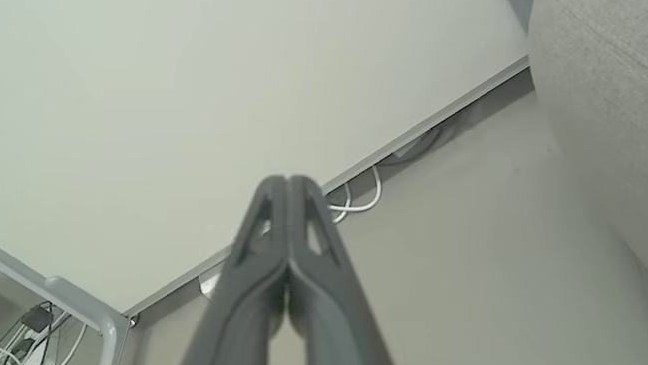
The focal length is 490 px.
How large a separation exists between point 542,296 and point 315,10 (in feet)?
1.51

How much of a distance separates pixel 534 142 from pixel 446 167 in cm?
13.8

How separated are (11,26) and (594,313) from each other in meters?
0.79

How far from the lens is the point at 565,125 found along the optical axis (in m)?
0.40

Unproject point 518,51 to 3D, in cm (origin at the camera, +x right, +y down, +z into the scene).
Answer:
(28.9, -19.6, 73.8)

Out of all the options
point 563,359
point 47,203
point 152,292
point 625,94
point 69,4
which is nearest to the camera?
point 625,94

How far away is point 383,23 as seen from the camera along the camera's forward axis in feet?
2.24

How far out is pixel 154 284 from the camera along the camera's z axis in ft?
3.09

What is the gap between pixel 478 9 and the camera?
0.69 meters

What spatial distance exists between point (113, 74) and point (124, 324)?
547 mm

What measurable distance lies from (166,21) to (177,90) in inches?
4.06

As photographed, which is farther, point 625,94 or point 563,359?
point 563,359

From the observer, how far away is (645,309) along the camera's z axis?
513 mm

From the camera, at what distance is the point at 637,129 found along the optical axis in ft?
0.93

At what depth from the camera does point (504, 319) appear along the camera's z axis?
595 mm

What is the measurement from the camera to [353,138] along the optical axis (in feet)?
2.60

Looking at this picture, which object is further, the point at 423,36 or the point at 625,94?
the point at 423,36

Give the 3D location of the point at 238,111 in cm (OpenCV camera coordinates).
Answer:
(-13.2, -10.9, 73.7)

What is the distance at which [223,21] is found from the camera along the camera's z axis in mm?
650

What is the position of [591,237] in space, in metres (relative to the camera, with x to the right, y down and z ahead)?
(0.315, 0.065, 0.594)

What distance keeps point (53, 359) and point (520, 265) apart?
1.15 m

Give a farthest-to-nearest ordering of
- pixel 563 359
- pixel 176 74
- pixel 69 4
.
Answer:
pixel 176 74 → pixel 69 4 → pixel 563 359

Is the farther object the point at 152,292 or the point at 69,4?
the point at 152,292
